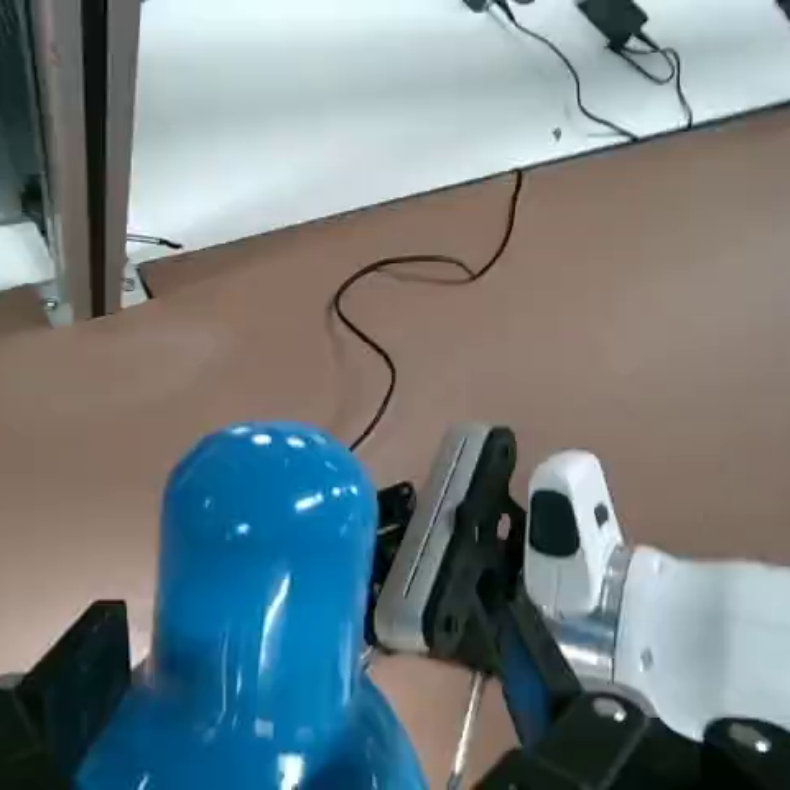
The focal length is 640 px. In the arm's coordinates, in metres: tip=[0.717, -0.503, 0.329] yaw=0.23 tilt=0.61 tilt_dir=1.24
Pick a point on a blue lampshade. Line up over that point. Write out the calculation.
Blue lampshade: pixel (265, 562)
Where the gripper would land: (319, 610)
Offset right in the picture ≈ -0.019 m
Offset up in the picture ≈ 0.007 m
Picture right, in the arm's axes = (cos(yaw), sin(yaw)) = (cos(0.23), sin(0.23)) = (0.974, 0.228)
Picture up, in the arm's axes = (-sin(yaw), cos(yaw)) = (-0.228, 0.974)
Move = offset right * picture right + offset up * picture up = -0.019 * (0.974, 0.228) + 0.007 * (-0.228, 0.974) = (-0.020, 0.002) m
Target = tip + move = (0.717, -0.503) + (-0.020, 0.002) = (0.697, -0.501) m
Length of the move = sqrt((-0.020)^2 + 0.002^2) = 0.02010 m
Lined up to begin with (within 0.02 m)? 0.02010 >= 0.02, so no
